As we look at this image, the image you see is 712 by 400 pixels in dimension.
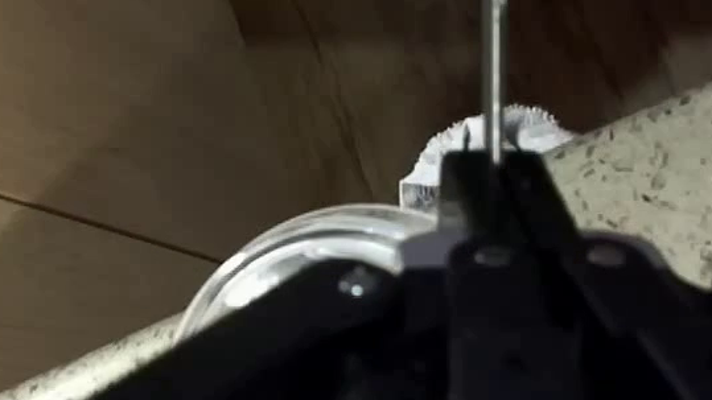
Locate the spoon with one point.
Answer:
[493,49]

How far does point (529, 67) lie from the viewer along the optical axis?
1181 millimetres

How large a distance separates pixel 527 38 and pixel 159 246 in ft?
1.970

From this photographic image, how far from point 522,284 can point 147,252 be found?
0.651 m

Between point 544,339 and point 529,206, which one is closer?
point 544,339

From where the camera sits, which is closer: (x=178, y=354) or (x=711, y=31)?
(x=178, y=354)

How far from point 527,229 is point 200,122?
84.9 cm

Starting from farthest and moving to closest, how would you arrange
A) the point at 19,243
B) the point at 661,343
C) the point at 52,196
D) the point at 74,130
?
1. the point at 74,130
2. the point at 52,196
3. the point at 19,243
4. the point at 661,343

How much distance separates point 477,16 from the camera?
1.219m

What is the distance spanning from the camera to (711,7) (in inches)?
43.97

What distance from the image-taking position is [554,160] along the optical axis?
260mm

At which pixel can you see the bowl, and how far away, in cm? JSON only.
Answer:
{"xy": [320, 231], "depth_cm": 23.4}

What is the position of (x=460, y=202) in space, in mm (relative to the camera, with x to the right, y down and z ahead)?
(17, 0, 155)

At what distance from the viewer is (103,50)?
32.45 inches

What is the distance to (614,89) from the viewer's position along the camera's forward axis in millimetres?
1138

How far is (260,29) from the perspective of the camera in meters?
1.321

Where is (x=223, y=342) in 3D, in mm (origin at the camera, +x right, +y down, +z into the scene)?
(-15, 16, 110)

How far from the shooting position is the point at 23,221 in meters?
0.618

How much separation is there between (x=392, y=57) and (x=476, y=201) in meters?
1.112
